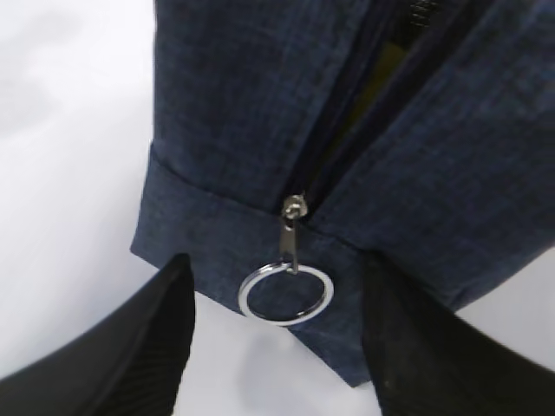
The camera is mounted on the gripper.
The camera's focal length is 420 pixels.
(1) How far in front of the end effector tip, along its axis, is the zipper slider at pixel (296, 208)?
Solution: 0.5 centimetres
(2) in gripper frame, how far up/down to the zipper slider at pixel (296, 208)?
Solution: up by 2.1 centimetres
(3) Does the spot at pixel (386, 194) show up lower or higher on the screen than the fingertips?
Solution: higher
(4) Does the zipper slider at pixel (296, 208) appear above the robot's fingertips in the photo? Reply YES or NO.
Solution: YES
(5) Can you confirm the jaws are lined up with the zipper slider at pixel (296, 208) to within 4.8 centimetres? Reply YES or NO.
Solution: YES
